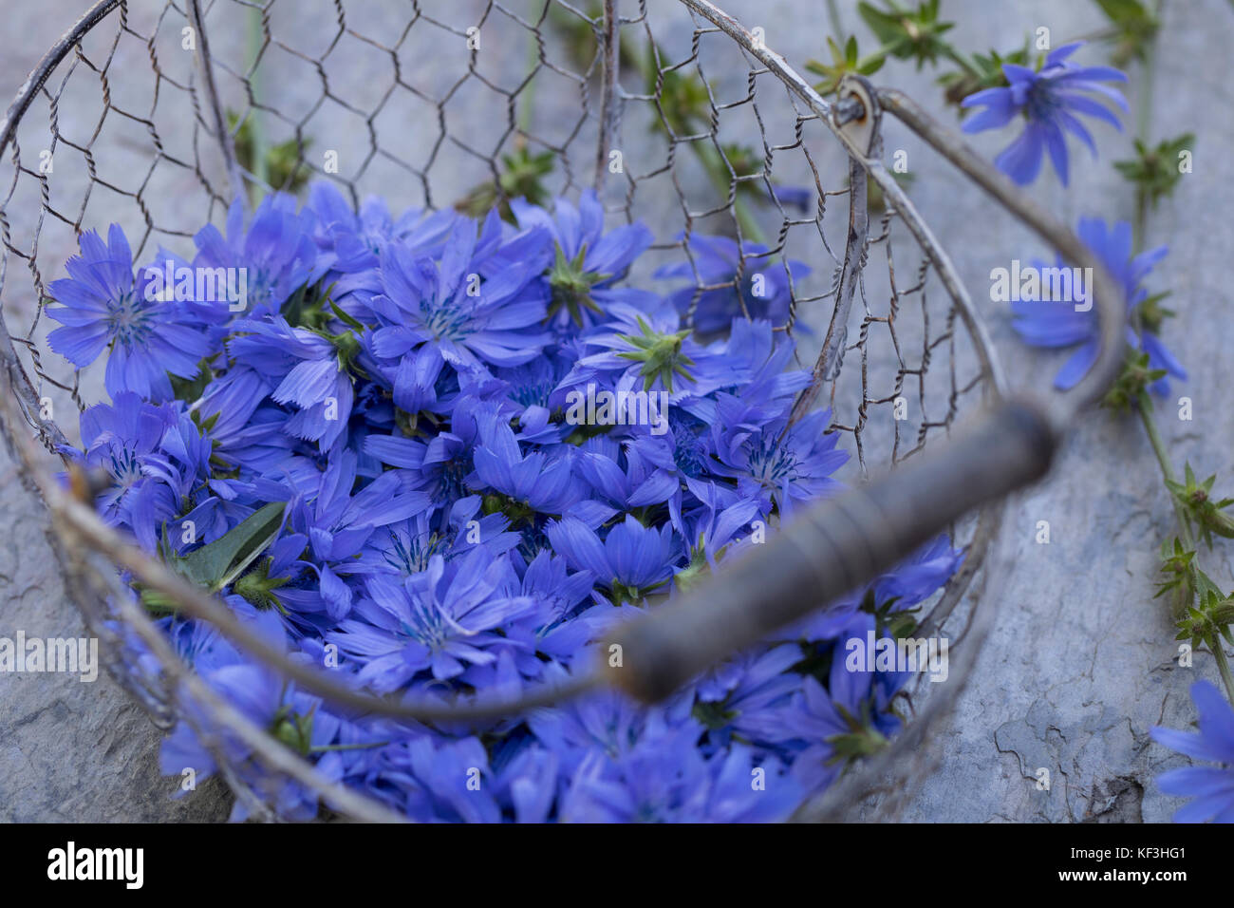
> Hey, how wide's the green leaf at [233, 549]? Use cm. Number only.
0.8
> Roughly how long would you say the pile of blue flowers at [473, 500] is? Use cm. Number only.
19.9
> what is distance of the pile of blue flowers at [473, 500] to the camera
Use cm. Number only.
37.2
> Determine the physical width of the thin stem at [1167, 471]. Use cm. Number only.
0.3
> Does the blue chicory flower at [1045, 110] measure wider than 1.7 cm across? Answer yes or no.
Yes.
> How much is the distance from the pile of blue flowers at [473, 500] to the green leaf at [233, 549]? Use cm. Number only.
5.1
